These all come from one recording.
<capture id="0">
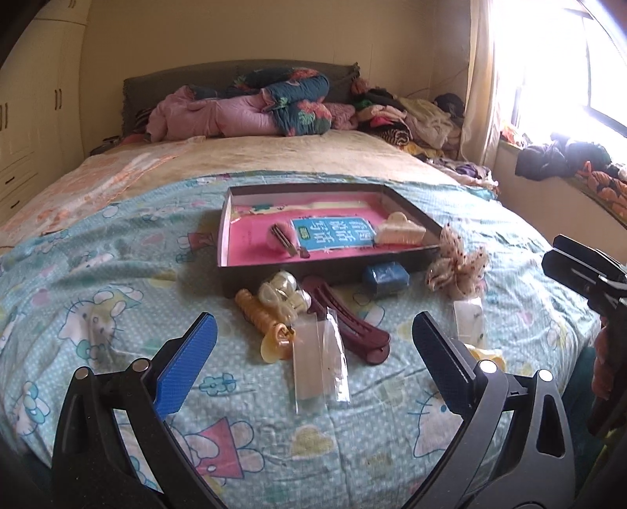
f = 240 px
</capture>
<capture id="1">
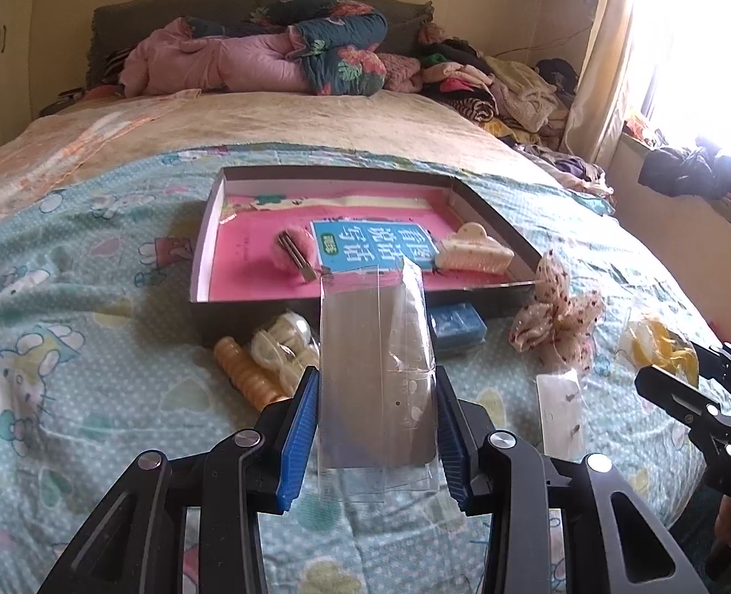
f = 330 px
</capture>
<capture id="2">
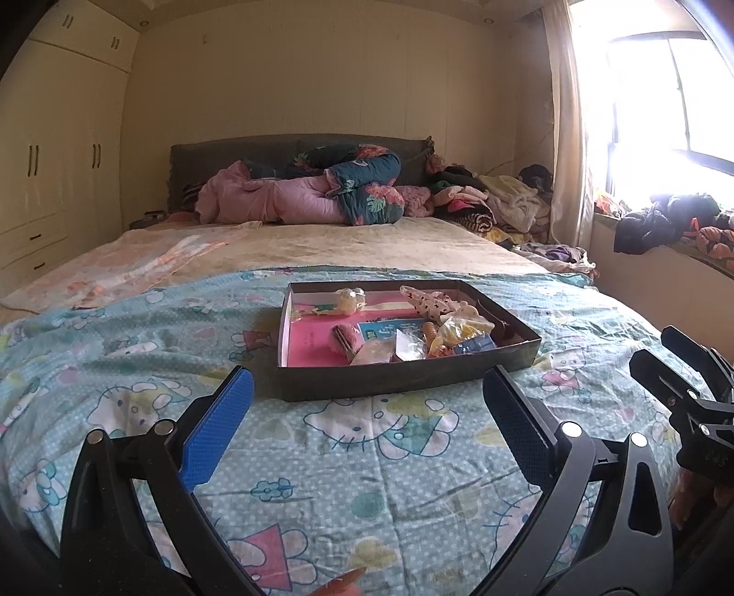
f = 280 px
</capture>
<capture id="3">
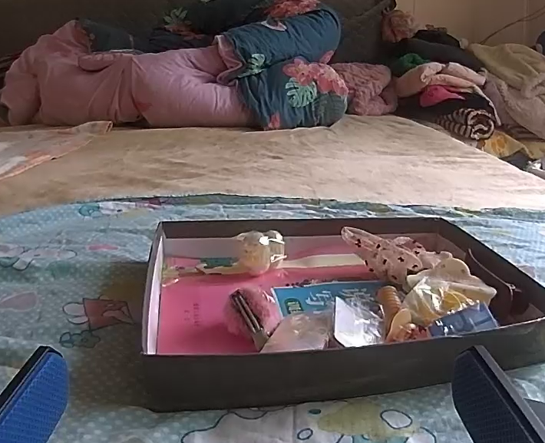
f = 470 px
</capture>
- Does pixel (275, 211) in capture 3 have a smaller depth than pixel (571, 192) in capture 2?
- yes
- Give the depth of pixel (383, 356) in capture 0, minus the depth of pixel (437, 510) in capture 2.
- 1.7 inches
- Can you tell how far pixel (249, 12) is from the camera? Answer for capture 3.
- about 61.1 inches
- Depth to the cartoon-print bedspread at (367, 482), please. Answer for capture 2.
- about 6.7 inches
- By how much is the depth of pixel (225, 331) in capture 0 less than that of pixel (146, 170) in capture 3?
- 23.4 inches
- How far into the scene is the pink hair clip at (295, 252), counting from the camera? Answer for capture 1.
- about 10.0 inches
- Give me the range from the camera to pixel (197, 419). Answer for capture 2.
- about 2.8 inches
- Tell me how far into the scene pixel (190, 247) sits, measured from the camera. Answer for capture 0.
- about 11.5 inches
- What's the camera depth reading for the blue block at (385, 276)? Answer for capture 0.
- about 9.5 inches
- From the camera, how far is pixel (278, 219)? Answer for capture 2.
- about 51.6 inches
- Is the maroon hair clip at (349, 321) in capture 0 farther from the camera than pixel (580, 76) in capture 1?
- no
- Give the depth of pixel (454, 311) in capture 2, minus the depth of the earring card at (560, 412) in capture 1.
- 7.5 inches
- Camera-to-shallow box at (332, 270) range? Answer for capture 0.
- about 9.7 inches
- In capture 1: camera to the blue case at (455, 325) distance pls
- about 8.7 inches
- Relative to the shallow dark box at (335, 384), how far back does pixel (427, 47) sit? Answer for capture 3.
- about 62.1 inches
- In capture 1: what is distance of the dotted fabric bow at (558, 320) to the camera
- about 9.6 inches
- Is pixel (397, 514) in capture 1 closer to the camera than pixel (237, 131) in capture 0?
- yes
